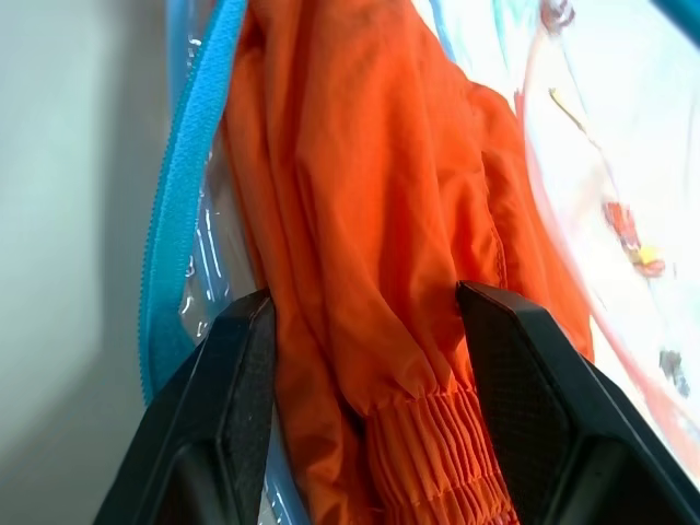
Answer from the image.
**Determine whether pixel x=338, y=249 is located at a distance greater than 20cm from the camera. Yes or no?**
no

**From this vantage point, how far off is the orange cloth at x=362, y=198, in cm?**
about 9.6cm

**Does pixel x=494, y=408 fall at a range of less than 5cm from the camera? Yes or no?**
no

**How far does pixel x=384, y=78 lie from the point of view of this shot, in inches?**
about 4.0in

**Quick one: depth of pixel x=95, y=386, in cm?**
about 8.8cm

